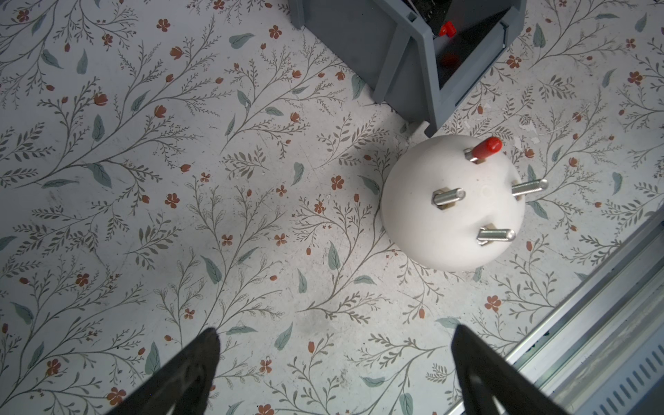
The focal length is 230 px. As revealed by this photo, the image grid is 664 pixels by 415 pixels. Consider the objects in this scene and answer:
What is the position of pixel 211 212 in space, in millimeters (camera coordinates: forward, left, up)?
(279, 145, -7)

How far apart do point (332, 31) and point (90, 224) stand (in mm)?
355

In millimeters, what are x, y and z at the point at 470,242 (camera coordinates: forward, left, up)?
(175, -104, -25)

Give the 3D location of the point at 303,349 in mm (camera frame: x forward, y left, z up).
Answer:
(267, 33, -153)

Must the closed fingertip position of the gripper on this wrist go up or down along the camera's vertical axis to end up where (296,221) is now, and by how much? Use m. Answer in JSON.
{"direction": "up", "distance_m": 0.034}

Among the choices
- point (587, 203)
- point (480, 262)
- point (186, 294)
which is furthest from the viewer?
point (587, 203)

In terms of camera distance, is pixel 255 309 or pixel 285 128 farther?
pixel 285 128

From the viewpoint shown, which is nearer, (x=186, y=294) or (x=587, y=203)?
(x=186, y=294)

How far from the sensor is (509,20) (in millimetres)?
245

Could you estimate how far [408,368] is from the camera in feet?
0.88

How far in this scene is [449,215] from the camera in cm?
17.3

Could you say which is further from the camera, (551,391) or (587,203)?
(587,203)

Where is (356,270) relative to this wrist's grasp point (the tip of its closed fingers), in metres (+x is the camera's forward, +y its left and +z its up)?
(0.182, -0.029, -0.021)

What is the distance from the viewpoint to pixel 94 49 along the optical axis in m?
0.29

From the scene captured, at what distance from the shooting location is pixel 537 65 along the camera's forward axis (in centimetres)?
30.8

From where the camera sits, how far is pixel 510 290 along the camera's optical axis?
0.916 feet

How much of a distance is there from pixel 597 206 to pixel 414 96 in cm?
27.3

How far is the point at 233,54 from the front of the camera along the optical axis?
299 mm

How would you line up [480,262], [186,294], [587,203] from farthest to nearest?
[587,203]
[186,294]
[480,262]

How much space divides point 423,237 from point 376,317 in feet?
0.43

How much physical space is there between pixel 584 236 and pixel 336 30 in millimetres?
380

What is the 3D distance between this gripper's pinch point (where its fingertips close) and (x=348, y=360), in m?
0.21

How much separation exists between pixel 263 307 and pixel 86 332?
200mm

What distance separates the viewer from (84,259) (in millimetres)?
270

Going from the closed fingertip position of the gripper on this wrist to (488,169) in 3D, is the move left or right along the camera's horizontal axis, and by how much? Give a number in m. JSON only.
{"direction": "right", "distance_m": 0.115}

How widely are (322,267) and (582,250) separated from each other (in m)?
0.32

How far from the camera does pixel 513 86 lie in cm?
30.5
